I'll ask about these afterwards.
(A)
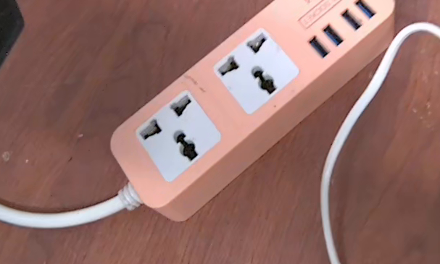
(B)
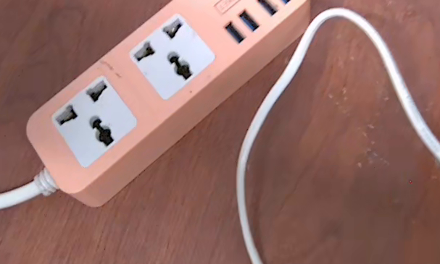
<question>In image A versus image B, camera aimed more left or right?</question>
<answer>Left.</answer>
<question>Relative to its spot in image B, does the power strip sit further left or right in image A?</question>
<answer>Right.</answer>
